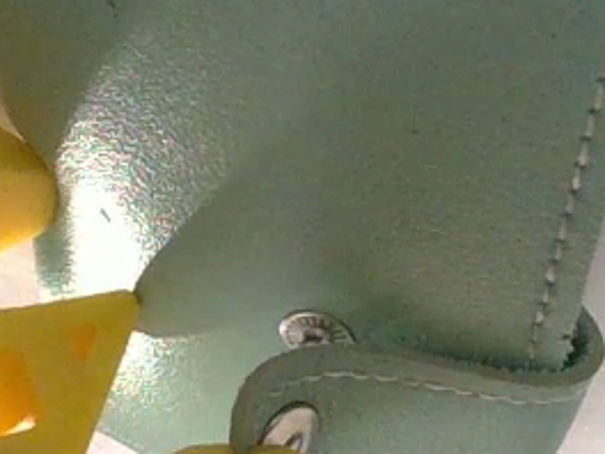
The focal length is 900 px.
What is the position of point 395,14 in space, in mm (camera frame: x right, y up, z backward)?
(8, 18, -78)

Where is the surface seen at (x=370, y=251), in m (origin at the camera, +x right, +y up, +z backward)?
(0.007, -0.002, -0.096)

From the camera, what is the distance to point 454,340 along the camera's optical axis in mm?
99

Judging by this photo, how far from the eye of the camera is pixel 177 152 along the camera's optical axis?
9.8 cm

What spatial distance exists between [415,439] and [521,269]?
0.082 feet

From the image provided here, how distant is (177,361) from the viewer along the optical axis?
0.123 metres

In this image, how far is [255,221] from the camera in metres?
0.100

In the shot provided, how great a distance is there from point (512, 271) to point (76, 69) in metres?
0.051

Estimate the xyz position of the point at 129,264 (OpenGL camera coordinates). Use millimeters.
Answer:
(-22, -5, -116)

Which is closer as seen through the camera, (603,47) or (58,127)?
(603,47)

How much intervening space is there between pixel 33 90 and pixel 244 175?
0.030 meters

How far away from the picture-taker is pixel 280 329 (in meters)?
0.108

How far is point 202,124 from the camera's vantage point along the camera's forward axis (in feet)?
0.309

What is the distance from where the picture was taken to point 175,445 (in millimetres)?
138

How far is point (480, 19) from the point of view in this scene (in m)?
0.075

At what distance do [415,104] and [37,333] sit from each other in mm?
51

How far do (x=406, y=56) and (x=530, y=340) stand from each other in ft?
0.112

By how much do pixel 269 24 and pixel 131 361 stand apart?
6.4 cm

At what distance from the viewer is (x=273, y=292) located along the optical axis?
4.16 inches

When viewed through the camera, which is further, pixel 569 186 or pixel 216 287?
pixel 216 287
